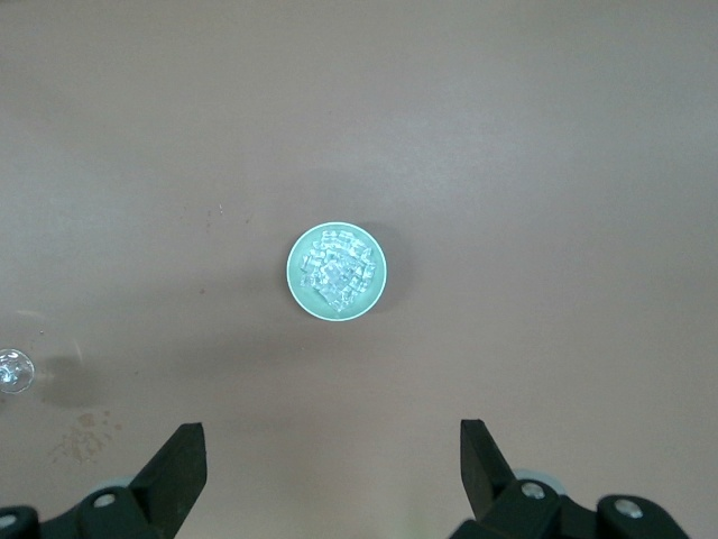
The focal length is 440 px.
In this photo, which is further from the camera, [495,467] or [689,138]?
[689,138]

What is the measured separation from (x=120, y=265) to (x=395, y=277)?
40.4 cm

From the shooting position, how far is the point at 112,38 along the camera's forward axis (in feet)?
1.935

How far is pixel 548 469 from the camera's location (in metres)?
0.672

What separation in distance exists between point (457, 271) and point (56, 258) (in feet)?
1.929

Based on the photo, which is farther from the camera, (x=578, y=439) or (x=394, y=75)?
(x=578, y=439)

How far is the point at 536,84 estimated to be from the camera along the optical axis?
595 millimetres

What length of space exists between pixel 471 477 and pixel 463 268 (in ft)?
1.682

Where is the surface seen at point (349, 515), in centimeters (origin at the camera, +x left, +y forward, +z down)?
(1.9, 68.5, 38.8)

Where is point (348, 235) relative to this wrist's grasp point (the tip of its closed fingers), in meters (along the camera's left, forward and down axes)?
(0.007, 0.434, -0.109)

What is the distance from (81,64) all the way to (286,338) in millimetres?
478

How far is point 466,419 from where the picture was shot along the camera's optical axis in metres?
0.660

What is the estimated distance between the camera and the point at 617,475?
26.48 inches

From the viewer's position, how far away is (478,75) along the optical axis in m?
0.594

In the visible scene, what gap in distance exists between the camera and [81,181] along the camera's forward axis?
0.617 metres

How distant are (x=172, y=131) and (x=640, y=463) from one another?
0.859 meters

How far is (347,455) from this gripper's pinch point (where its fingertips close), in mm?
554

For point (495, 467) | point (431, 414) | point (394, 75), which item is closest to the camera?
point (495, 467)

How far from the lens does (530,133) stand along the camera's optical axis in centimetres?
60.4

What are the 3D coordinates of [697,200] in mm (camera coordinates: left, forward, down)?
(-479, 614, -101)

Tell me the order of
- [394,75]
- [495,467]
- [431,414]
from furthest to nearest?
[431,414], [394,75], [495,467]

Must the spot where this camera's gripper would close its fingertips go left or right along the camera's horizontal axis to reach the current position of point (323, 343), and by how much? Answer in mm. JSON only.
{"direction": "left", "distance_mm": 46}

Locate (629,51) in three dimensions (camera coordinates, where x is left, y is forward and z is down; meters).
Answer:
(-0.367, 0.588, -0.301)

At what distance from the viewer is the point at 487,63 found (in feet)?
1.940

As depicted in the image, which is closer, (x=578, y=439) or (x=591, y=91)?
(x=591, y=91)

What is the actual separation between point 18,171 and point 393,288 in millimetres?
563

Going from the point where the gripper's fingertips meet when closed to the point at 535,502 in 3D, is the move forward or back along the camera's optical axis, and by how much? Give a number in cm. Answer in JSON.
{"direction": "back", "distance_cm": 6.5}
